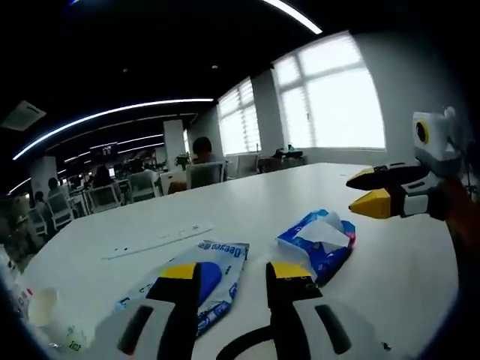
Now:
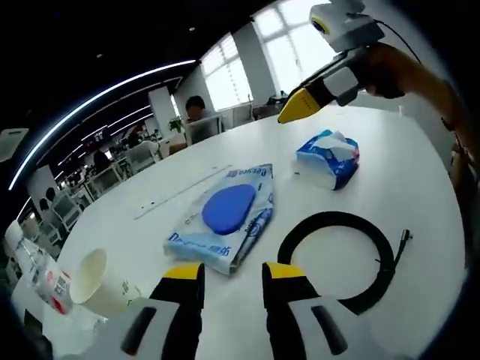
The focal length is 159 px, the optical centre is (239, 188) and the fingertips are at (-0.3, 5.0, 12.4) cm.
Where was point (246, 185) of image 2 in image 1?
[213, 265]
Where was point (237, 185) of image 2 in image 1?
[204, 262]
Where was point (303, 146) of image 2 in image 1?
[287, 231]
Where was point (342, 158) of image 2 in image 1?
[330, 249]
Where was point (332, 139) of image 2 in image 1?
[324, 224]
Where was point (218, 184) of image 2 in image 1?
[187, 254]
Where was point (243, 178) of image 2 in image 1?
[213, 254]
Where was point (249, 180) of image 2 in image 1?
[219, 259]
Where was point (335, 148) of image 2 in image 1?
[323, 242]
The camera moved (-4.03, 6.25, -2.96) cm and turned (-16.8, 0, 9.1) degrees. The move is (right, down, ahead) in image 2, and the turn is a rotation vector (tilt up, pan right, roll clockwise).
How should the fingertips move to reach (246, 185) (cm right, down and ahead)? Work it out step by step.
Same point in image 1: (213, 265)
Lens distortion: too large to triangulate
Depth ≈ 28.5 cm
Right of the camera = (x - centre x) × depth / focal length = (246 - 239) × 28.5 / 159 = 1.3 cm
Down from the camera = (y - centre y) × depth / focal length = (185 - 188) × 28.5 / 159 = -0.5 cm
Offset = (right, down, depth) - fingertips = (1.3, -0.5, 28.5) - (-0.3, 5.0, 12.4) = (1.6, -5.5, 16.1) cm
Between the fingers? no
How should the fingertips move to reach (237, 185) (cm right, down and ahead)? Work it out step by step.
Same point in image 1: (204, 262)
Lens distortion: too large to triangulate
Depth ≈ 29.0 cm
Right of the camera = (x - centre x) × depth / focal length = (237 - 239) × 29.0 / 159 = -0.4 cm
Down from the camera = (y - centre y) × depth / focal length = (185 - 188) × 29.0 / 159 = -0.5 cm
Offset = (right, down, depth) - fingertips = (-0.4, -0.5, 29.0) - (-0.3, 5.0, 12.4) = (-0.1, -5.5, 16.6) cm
Between the fingers? no
